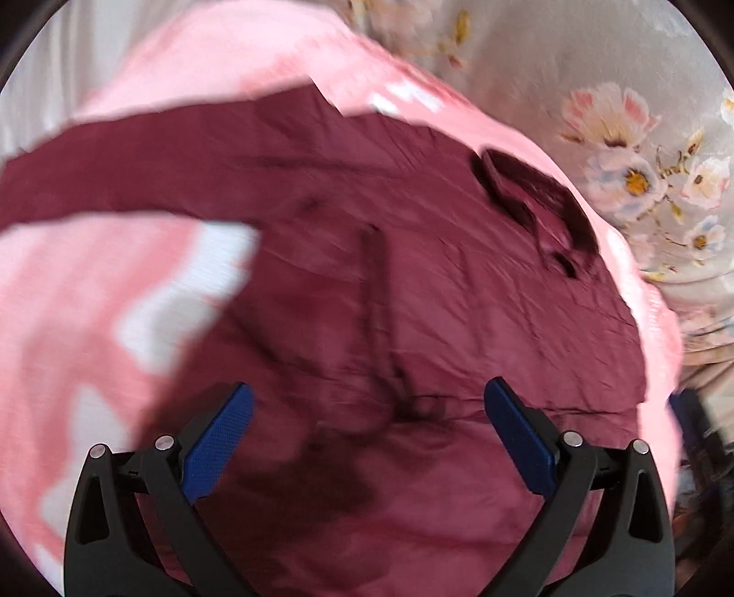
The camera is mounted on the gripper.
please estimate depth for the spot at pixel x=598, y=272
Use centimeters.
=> 32.6
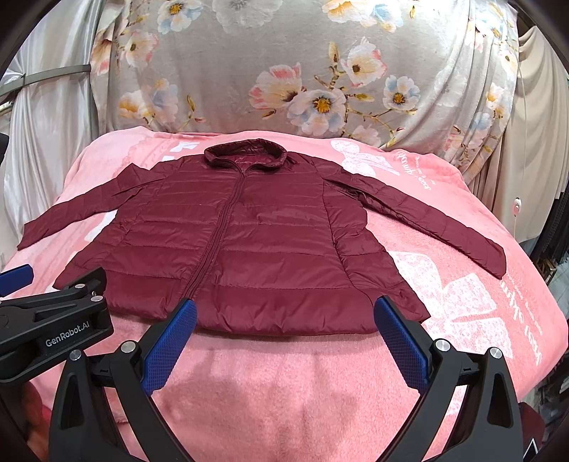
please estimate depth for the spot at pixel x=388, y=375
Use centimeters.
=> 17.7
